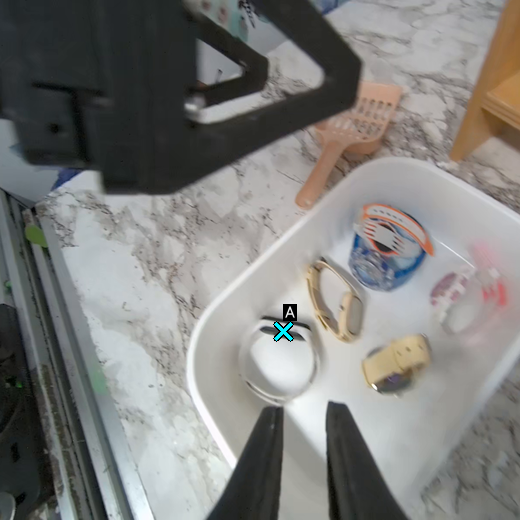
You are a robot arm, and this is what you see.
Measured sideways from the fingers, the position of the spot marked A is 0.4in left.
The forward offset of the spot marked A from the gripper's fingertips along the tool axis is 5.2in.
